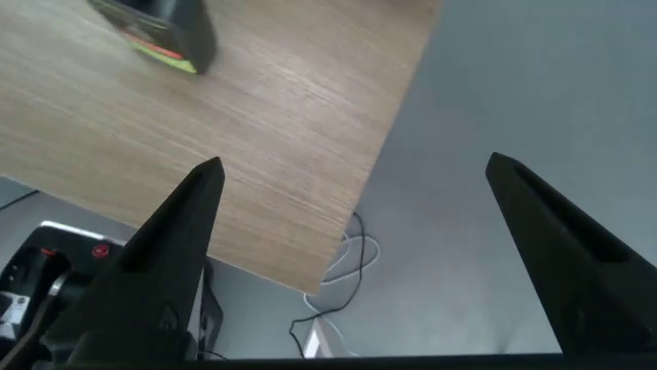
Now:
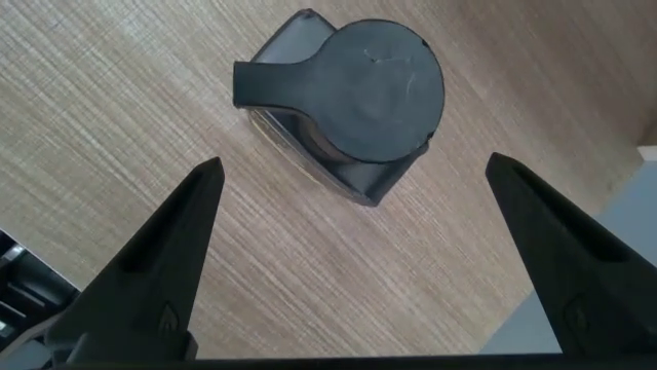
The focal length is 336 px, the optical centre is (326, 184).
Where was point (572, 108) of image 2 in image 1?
out of view
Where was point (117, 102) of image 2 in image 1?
[48, 56]
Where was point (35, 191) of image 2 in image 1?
[19, 129]
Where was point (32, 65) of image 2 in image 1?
out of view
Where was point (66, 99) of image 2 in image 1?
[14, 64]
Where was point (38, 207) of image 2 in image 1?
[25, 138]
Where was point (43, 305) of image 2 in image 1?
hidden
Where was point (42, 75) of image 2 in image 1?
out of view
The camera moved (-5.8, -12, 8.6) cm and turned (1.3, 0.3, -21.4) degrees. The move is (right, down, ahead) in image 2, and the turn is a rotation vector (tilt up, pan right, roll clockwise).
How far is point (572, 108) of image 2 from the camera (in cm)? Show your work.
Match in image 1: out of view, so can't triangulate
Depth by eye ≈ 22.4 cm
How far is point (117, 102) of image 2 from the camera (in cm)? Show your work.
Match in image 1: (48, 56)
Lens distortion: small
Corrected for the turn = (48, 56) rotated by (-1.3, -0.3, 21.4) degrees = (112, -28)
Parallax in y = -28 − 102 = -130 px
Pixels from centre = -28 − 184 = -212 px
Depth = (focal length × move down − pixels from centre × move ahead) ÷ parallax = (336 × (-12) − (-212) × 8.6) ÷ (-130) = (-4032 − (-1823.2)) ÷ (-130) = -2208.8 ÷ (-130) = 17.0 cm
